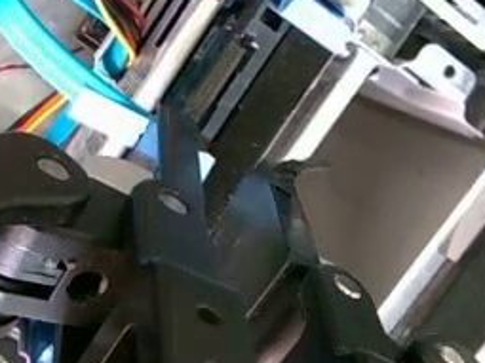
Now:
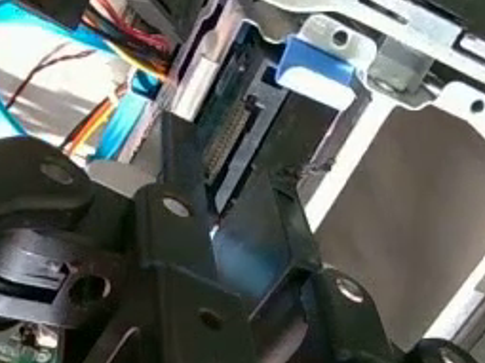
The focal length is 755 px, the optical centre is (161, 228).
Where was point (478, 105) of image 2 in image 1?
[449, 70]
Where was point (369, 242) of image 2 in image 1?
hidden
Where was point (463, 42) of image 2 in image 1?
out of view
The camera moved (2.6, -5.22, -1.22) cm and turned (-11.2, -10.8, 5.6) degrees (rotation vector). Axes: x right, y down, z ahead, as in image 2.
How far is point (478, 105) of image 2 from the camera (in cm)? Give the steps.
Same point in image 1: (449, 70)
Lens distortion: small
With the camera's turn undone = (449, 70) rotated by (11.2, 10.8, -5.6) degrees = (627, -159)
Disparity in y = -159 − 105 = -264 px
Pixels from centre = -159 − 228 = -387 px
Depth = (focal length × move down − pixels from centre × move ahead) / disparity = (755 × (-5.22) − (-387) × (-1.22)) / (-264) = (-3941.1 − 472.14) / (-264) = -4413.24 / (-264) = 16.7 cm
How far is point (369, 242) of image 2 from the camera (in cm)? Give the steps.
Same point in image 1: hidden, so can't triangulate
Depth ≈ 28.7 cm
